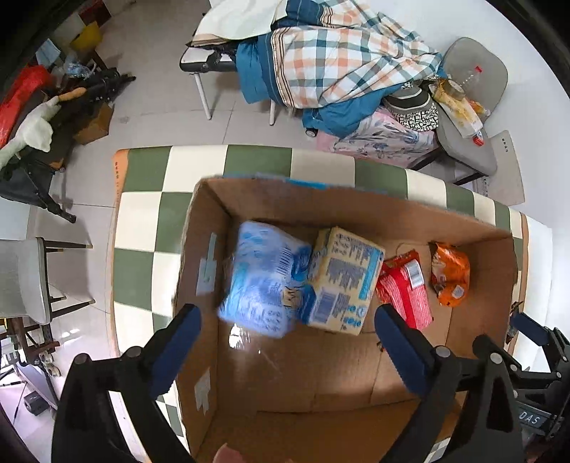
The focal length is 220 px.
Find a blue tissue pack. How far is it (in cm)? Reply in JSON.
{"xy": [263, 278], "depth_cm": 19.7}
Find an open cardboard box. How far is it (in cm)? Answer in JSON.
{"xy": [213, 210], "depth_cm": 17.5}
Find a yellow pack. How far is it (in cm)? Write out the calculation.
Position in the image: (342, 281)
Endpoints: (329, 331), (353, 233)
Size in the image = √((353 - 329)² + (331 - 233)²) = 101 px
Actual size ≈ 9.5 cm
Depth = focal length × actual size / size in the image = 220 × 9.5 / 101 = 20.7 cm
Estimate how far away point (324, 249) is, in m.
0.204
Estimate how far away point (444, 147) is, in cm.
64.9
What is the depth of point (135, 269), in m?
0.232
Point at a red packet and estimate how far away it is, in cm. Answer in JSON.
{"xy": [404, 289], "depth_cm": 21.7}
